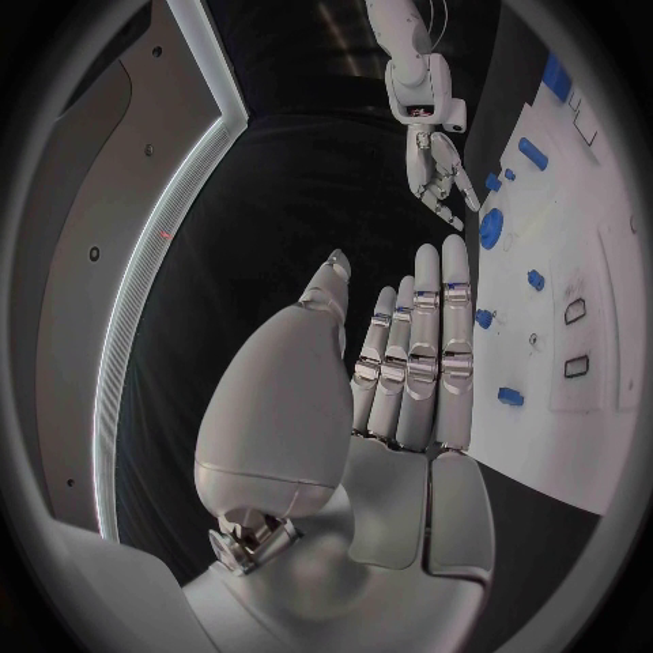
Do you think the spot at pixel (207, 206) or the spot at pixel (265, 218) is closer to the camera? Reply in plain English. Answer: The spot at pixel (265, 218) is nearer the lens.
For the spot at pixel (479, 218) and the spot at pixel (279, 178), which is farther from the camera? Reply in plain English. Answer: The spot at pixel (279, 178) is further away.
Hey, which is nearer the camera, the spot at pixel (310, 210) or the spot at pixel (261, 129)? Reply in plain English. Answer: Closer: the spot at pixel (310, 210)
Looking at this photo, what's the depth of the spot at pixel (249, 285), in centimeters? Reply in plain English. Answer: Estimated at 67.5 centimetres.
